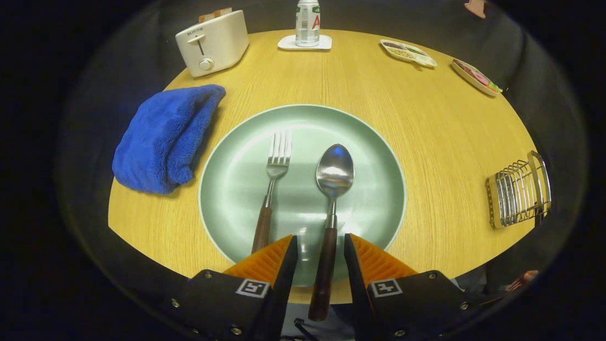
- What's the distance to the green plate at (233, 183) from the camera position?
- Approx. 18.5 centimeters
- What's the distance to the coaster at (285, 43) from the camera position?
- Approx. 33.7 centimeters
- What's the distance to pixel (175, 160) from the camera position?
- Approx. 17.0 centimeters
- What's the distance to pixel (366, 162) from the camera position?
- Approx. 18.7 centimeters
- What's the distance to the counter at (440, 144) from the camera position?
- Approx. 19.8 centimeters
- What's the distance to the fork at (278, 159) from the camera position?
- Approx. 19.3 centimeters
